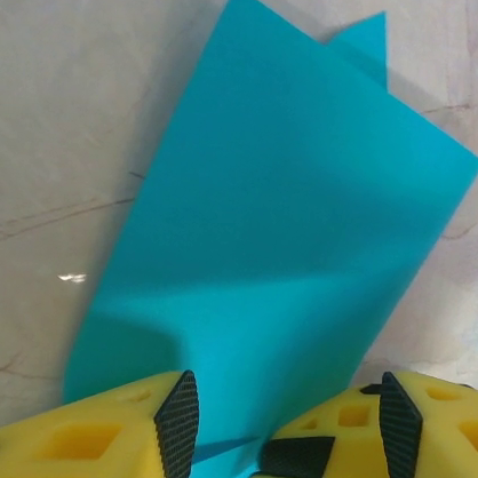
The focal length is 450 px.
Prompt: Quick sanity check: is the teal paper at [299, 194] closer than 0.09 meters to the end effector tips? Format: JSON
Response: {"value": true}

